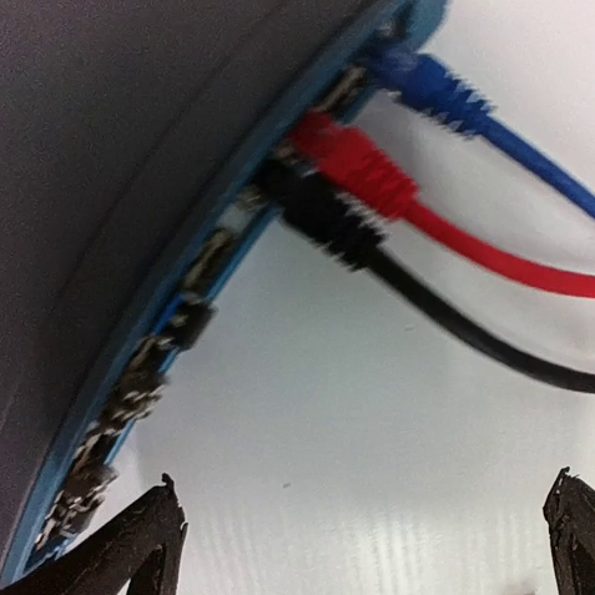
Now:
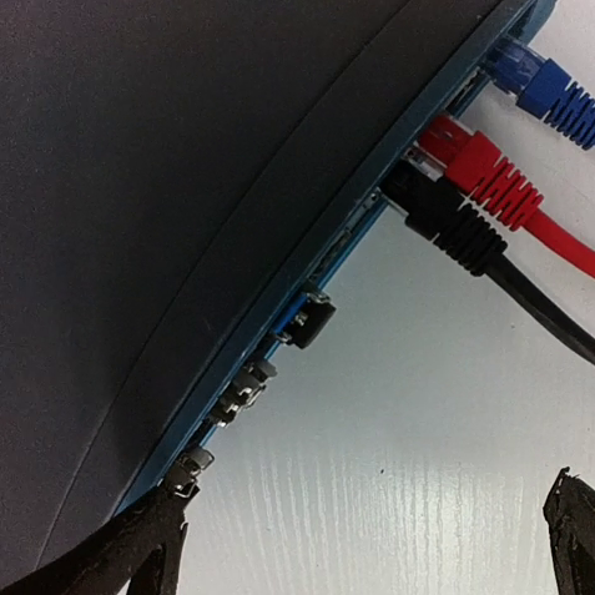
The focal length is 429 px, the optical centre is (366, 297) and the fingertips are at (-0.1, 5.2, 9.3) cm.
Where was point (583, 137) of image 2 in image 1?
[465, 127]
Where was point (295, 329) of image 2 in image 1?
[176, 331]
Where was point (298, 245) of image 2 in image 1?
[169, 242]
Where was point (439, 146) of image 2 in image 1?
[311, 144]
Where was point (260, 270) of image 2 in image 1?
[134, 268]
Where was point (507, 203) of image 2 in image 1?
[381, 194]
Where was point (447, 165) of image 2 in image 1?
[318, 161]
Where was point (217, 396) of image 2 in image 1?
[103, 397]
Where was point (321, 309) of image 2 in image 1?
[201, 311]
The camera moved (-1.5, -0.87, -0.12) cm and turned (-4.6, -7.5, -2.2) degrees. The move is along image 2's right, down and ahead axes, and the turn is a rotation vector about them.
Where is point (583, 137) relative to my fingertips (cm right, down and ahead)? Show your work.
Same point in image 1: (465, 127)
Lens distortion: too large to triangulate
Estimated depth ≈ 9.1 cm
Right of the camera ≈ 5.3 cm
Down from the camera ≈ -3.9 cm
Offset = (right, down, depth) − fingertips = (5.3, -3.9, 9.1) − (-0.1, 5.2, 9.3) = (5.4, -9.1, -0.2) cm
Would closing now pinch that exact spot? no
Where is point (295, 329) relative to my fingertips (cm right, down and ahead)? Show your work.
Same point in image 1: (176, 331)
Lens distortion: too large to triangulate
Estimated depth ≈ 9.7 cm
Right of the camera = (x − centre x) × depth ÷ focal length = (295 − 366) × 9.7 ÷ 429 = -1.6 cm
Down from the camera = (y − centre y) × depth ÷ focal length = (329 − 297) × 9.7 ÷ 429 = 0.7 cm
Offset = (right, down, depth) − fingertips = (-1.6, 0.7, 9.7) − (-0.1, 5.2, 9.3) = (-1.5, -4.5, 0.4) cm
Would closing now pinch that exact spot? no
